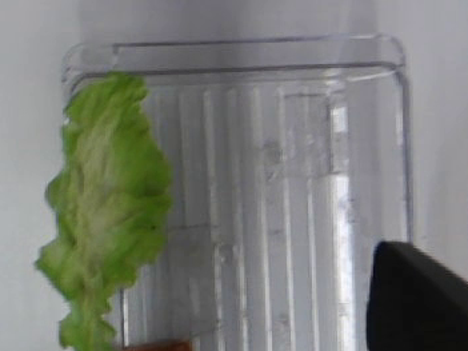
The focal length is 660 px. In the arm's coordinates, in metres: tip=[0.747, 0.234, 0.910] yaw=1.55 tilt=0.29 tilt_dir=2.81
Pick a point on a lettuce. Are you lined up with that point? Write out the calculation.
Lettuce: pixel (110, 199)
Where the gripper would land: (124, 162)
Gap right in the picture ≈ -0.006 m
Gap up in the picture ≈ -0.014 m
Picture right, in the arm's axes = (cos(yaw), sin(yaw)) = (cos(1.55), sin(1.55)) = (0.021, 1.000)
Picture up, in the arm's axes = (-sin(yaw), cos(yaw)) = (-1.000, 0.021)
Move = gap right × picture right + gap up × picture up = -0.006 × (0.021, 1.000) + (-0.014) × (-1.000, 0.021) = (0.014, -0.006) m
Target = tip + move = (0.747, 0.234) + (0.014, -0.006) = (0.761, 0.228) m
Distance to move = √(0.014² + (-0.006)²) = 0.015 m
Lined up (within 0.02 m)? 0.015 < 0.02, so yes
